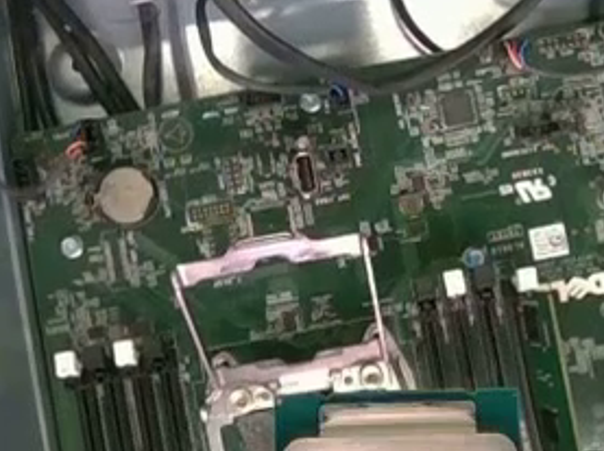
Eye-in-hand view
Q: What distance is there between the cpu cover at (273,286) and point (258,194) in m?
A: 0.033 meters.
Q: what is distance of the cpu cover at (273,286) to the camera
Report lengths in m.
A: 0.312 meters.
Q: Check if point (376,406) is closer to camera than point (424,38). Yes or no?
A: Yes.
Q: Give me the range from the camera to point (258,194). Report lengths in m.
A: 0.313 meters.
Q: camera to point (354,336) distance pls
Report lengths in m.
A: 0.310 meters.
